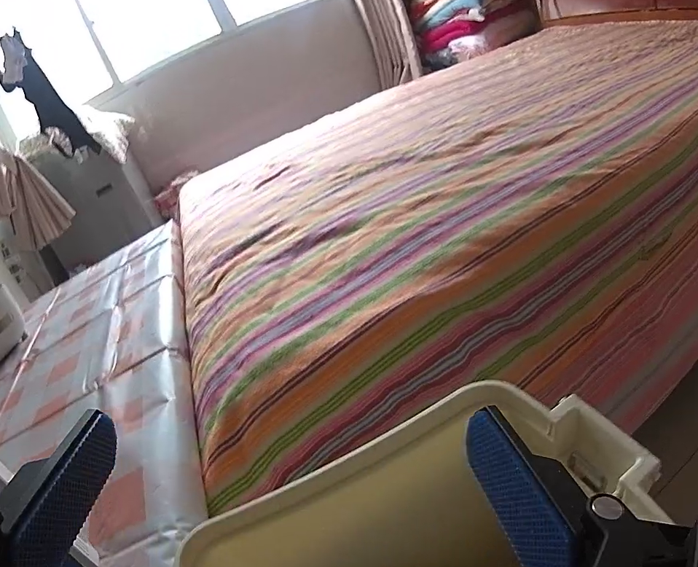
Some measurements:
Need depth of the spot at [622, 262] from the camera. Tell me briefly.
40.4 cm from the camera.

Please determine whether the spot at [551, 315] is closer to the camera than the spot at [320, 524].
no

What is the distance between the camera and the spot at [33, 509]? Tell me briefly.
Somewhere near 6.3 cm.

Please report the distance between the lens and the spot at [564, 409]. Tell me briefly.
Looks like 20.4 cm.

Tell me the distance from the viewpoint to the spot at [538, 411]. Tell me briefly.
Estimated at 21.3 cm.

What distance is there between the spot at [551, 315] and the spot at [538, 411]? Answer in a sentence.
It's about 19.1 cm.

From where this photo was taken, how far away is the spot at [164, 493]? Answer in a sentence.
That's 25.8 cm.

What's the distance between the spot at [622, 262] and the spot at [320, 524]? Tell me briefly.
About 38.4 cm, straight-line.

